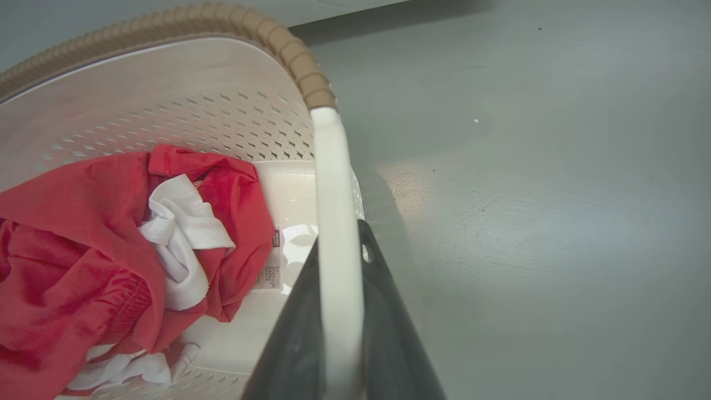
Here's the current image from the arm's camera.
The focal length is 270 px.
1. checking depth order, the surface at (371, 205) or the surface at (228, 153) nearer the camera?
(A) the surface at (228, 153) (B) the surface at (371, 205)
A
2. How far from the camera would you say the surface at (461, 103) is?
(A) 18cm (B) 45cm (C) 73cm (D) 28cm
D
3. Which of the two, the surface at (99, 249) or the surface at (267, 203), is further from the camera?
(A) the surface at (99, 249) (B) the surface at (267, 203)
B
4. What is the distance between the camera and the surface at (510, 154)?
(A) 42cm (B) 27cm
B
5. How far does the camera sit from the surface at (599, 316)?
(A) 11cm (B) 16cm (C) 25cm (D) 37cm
C
